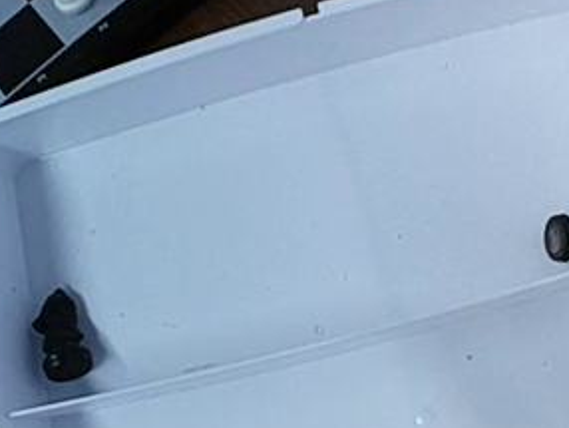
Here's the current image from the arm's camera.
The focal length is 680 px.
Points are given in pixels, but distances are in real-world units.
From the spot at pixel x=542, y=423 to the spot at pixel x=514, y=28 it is 5.7 inches.
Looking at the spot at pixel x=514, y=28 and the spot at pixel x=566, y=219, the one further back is the spot at pixel x=514, y=28.
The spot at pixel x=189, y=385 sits 8.7 inches from the camera.
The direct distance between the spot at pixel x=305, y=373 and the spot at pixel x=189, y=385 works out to 1.5 inches.
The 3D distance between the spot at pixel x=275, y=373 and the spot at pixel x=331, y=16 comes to 4.7 inches.
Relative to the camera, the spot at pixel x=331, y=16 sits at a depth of 8.5 inches.
